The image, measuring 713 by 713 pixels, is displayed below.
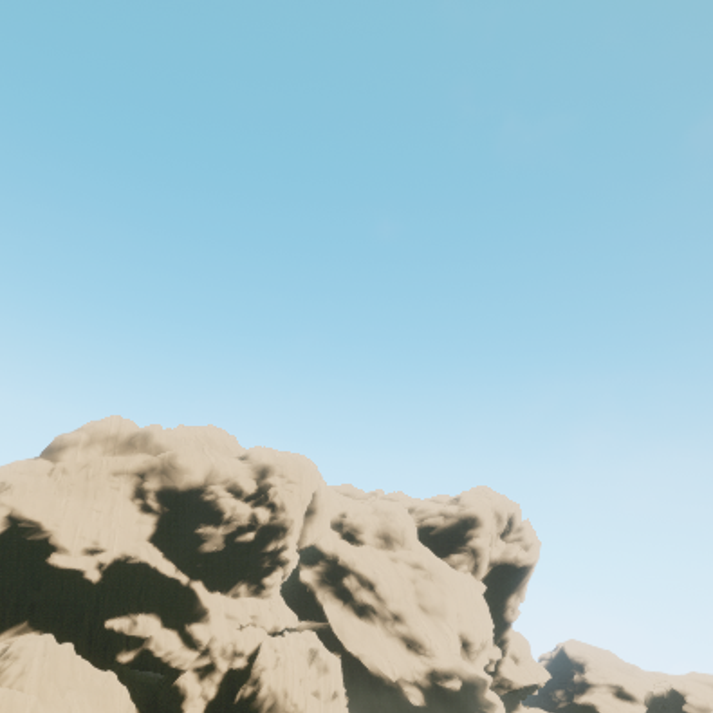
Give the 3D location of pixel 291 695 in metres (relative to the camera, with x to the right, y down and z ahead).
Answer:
(-6.39, 33.26, 51.97)

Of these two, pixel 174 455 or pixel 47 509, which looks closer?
pixel 47 509

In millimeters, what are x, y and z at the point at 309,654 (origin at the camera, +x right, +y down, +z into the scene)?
(-5143, 32104, 57747)

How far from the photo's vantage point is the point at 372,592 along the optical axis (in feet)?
251

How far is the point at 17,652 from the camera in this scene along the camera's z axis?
3815 cm

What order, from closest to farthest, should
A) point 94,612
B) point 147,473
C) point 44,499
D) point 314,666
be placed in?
point 94,612, point 44,499, point 314,666, point 147,473

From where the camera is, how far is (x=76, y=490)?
192 ft

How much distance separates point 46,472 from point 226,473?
20692mm

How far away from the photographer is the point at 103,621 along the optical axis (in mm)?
50169

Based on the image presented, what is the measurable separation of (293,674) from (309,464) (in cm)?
2650

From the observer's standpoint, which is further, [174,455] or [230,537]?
[174,455]

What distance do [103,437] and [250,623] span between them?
30.0 metres

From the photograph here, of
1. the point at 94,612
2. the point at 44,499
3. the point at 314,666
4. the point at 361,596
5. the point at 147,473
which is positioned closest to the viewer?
the point at 94,612

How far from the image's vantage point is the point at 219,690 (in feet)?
161

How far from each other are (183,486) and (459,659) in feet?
130

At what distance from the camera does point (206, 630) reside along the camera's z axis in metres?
51.9

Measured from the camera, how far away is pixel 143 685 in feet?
165

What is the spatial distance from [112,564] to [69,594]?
4.91m

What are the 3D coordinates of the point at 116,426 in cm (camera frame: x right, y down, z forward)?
(-3103, 969, 6985)

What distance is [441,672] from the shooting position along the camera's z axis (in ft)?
221

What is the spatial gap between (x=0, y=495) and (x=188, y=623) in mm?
22931

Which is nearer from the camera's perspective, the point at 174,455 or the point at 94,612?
the point at 94,612

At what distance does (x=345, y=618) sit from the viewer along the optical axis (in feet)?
236
